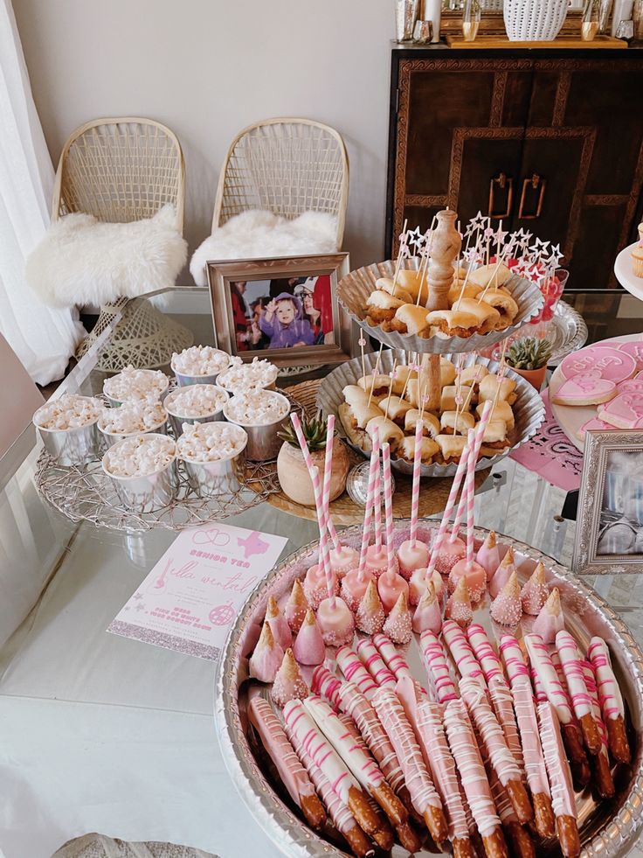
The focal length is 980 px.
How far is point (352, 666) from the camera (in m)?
0.968
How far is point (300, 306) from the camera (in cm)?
144.2
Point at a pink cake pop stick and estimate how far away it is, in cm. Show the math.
Pixel: (311, 467)
Edges: (293, 411), (335, 547)
Size in the image = sqrt((335 - 293)**2 + (547 - 411)**2) = 142 px
Real size ~ 14.1 cm
Depth = focal length * real size / size in the image = 980 * 14.1 / 142 = 97.3 cm
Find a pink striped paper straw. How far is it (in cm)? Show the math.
Pixel: (323, 537)
Edges: (313, 465), (332, 607)
Size in the image = sqrt((332 - 313)**2 + (607 - 465)**2) = 143 px
Real size ~ 14.6 cm
Depth = focal length * real size / size in the image = 980 * 14.6 / 143 = 100.1 cm
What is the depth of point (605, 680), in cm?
94.5
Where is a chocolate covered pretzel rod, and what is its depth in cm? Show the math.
Pixel: (411, 762)
Edges: (380, 688), (441, 840)
Size in the image = sqrt((441 - 380)**2 + (840 - 688)**2) = 164 px
Real size ~ 14.6 cm
Depth = focal length * real size / size in the image = 980 * 14.6 / 164 = 87.2 cm
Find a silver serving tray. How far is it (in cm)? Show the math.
Pixel: (353, 372)
Edges: (318, 389), (542, 421)
Size in the image = sqrt((542 - 318)**2 + (421 - 389)**2) = 226 px
Real size ~ 29.5 cm
Depth = focal length * real size / size in the image = 980 * 29.5 / 226 = 127.9 cm
